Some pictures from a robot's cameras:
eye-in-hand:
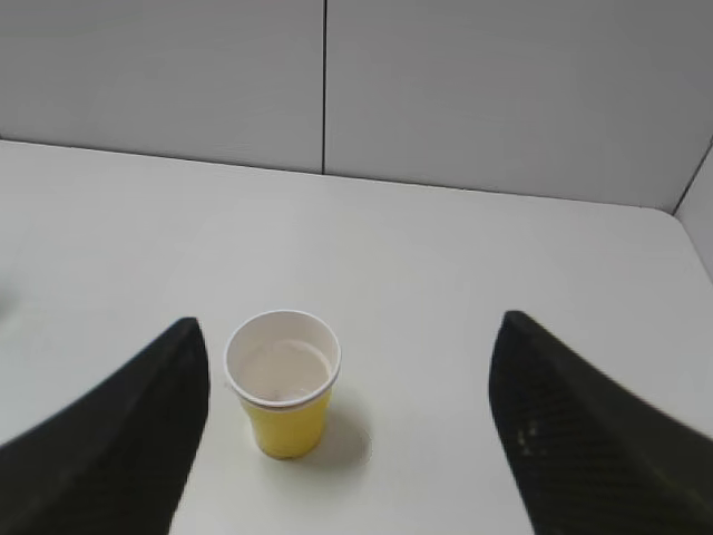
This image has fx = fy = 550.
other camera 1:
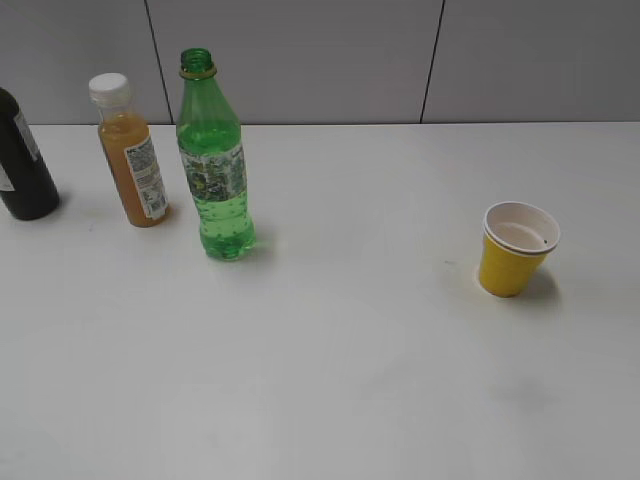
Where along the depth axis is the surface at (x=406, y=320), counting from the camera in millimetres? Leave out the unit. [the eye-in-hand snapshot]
449
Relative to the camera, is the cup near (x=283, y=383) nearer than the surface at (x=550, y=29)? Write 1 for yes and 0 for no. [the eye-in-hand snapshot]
1
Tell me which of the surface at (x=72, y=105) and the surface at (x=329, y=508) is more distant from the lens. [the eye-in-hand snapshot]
surface at (x=72, y=105)
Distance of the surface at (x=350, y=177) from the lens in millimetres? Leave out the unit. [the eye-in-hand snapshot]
600
